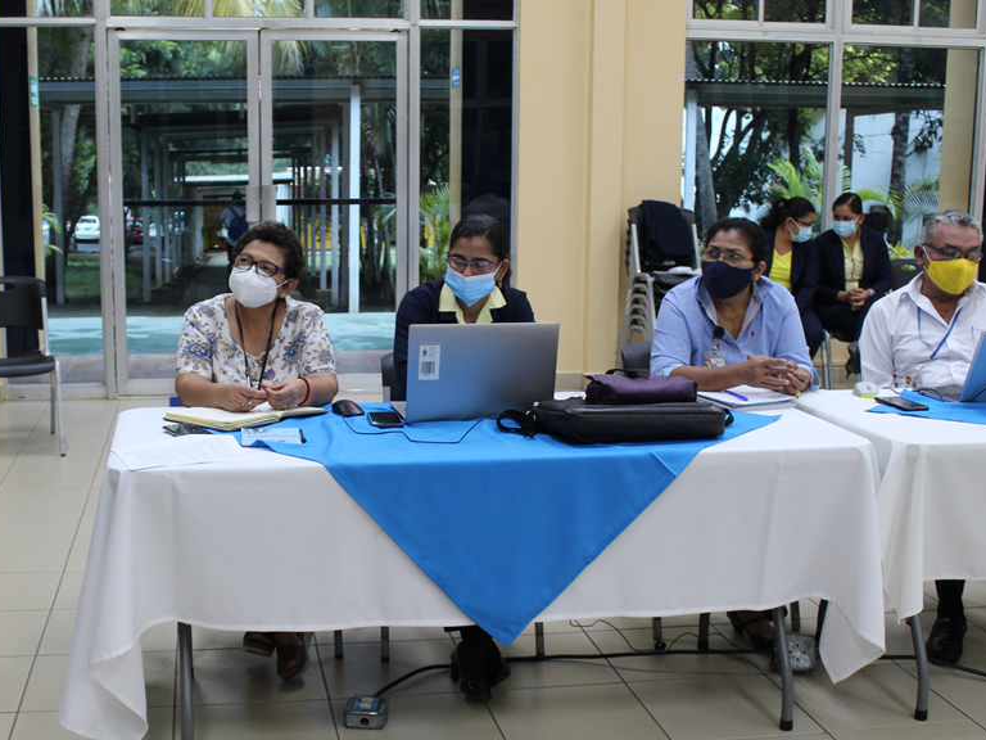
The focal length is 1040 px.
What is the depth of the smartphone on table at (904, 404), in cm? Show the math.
Edges: (877, 396), (925, 410)
Real size ≈ 14.3 cm
Size in pixels = sqrt((925 - 877)^2 + (410 - 396)^2) = 50 px
Distance = focal length * real size / size in pixels = 1040 * 14.3 / 50 = 297.4 cm
